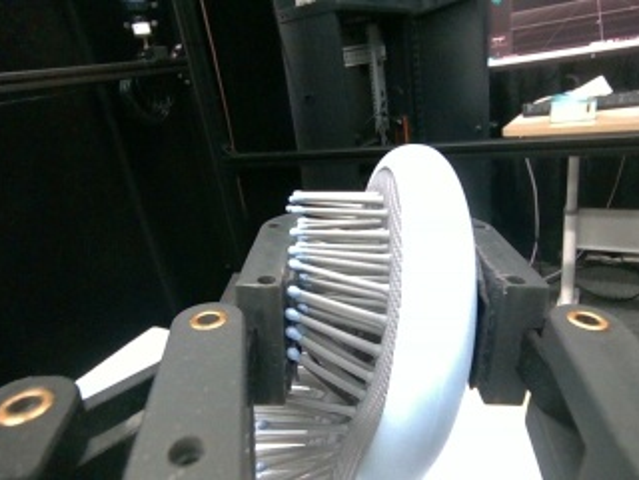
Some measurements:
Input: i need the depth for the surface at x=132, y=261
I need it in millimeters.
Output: 1332 millimeters.
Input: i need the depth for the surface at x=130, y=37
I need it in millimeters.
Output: 1248 millimeters.
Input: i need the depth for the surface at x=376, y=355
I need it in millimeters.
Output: 82 millimeters.
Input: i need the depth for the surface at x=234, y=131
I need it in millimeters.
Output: 1431 millimeters.
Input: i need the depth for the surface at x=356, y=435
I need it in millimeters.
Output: 82 millimeters.
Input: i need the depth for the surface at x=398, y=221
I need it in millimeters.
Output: 86 millimeters.
